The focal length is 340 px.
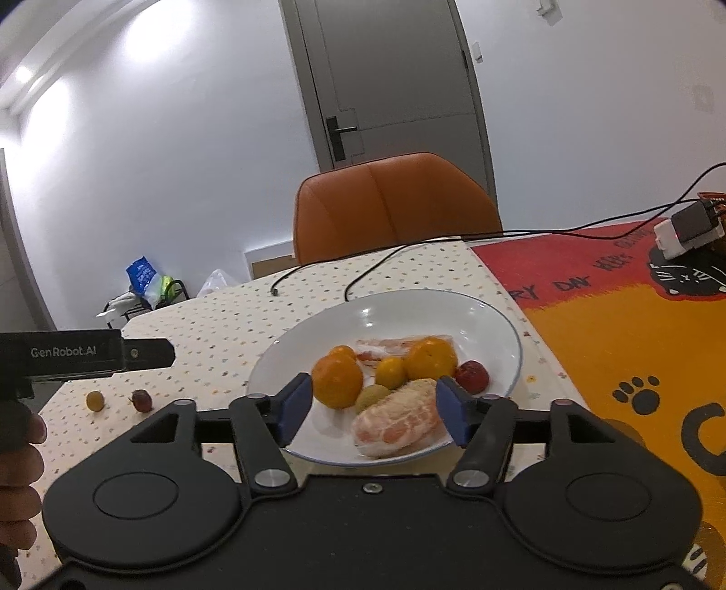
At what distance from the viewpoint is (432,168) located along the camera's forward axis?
2.469 feet

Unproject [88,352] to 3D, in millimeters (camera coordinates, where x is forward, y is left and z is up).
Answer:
(120, 138, -25)

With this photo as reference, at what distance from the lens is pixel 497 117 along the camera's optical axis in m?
1.38

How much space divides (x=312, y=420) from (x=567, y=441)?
0.694ft

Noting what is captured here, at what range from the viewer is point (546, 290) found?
358 millimetres

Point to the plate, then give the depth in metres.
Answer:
(508, 326), 0.243 metres

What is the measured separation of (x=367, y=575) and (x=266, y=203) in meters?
1.85

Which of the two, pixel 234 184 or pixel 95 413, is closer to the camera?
pixel 95 413

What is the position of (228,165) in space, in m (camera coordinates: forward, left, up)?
(1.601, 0.776, 0.724)

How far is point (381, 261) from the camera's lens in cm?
53.3

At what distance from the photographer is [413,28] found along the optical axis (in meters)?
1.32

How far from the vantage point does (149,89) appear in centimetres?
135.8

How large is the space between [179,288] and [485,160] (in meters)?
1.90

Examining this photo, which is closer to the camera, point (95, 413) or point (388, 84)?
point (95, 413)

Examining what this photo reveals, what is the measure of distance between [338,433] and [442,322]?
0.447 ft

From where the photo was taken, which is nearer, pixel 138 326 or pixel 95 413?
pixel 95 413

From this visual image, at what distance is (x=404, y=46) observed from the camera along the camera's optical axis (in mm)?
1364

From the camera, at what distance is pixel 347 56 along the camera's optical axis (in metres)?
1.39

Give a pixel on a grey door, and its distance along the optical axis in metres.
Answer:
(389, 81), 1.448 metres
